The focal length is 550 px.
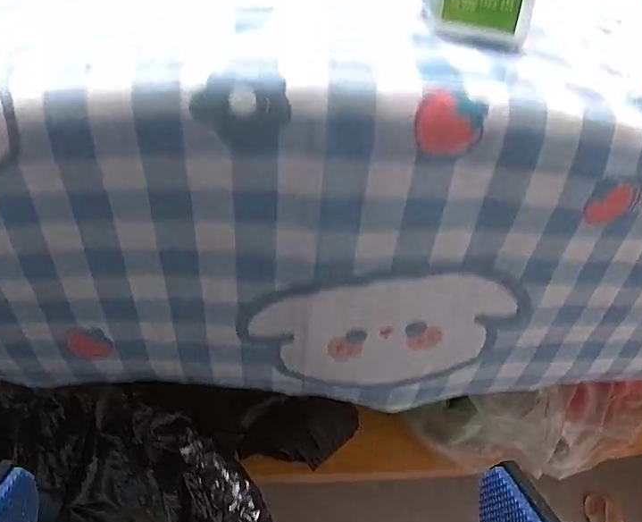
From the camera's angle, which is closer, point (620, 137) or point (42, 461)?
point (620, 137)

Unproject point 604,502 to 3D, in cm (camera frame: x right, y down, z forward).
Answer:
(33.1, 26.2, 52.4)

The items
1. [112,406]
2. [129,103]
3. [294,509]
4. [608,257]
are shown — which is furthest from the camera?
[294,509]

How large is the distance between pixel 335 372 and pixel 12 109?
183 millimetres

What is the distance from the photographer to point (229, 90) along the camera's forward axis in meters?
0.161

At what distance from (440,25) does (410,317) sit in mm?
123

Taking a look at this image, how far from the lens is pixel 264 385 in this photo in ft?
0.906

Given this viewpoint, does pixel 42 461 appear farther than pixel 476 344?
Yes

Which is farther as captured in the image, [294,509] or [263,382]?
[294,509]

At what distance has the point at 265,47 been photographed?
0.176 meters

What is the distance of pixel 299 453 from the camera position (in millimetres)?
376

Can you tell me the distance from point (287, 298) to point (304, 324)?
19 mm

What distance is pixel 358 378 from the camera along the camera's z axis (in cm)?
26.6

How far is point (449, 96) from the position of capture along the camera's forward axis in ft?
0.551

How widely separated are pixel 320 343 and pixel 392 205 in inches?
3.24

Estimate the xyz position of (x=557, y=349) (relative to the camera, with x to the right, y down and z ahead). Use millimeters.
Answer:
(125, 43, 268)

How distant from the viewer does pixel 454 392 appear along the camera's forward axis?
0.935ft

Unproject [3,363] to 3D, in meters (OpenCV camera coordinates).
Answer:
(-0.167, 0.051, 0.252)

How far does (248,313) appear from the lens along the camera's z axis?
0.232 metres

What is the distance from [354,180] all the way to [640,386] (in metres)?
0.362

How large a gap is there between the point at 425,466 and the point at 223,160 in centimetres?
30.2

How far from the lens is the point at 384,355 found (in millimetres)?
254

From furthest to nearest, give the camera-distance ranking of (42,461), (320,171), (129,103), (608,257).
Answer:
(42,461), (608,257), (320,171), (129,103)
